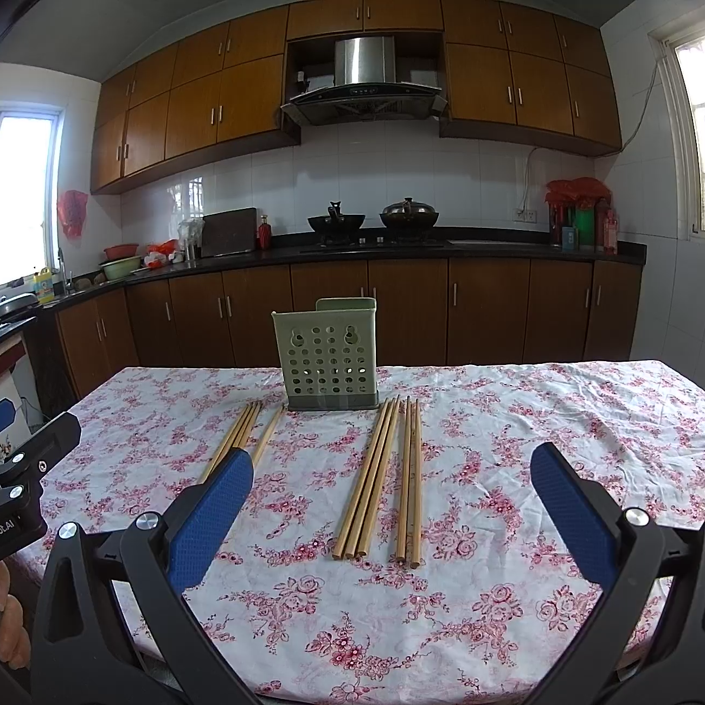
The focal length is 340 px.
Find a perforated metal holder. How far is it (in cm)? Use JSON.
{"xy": [328, 344], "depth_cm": 40.3}
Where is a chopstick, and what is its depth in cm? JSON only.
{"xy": [382, 412], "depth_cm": 42.1}
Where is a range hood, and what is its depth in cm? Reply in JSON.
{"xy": [364, 91], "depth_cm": 126.8}
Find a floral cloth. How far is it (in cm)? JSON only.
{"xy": [497, 601], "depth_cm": 18.0}
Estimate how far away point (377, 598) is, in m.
0.188
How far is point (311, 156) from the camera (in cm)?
174.9
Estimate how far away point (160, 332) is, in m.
1.565
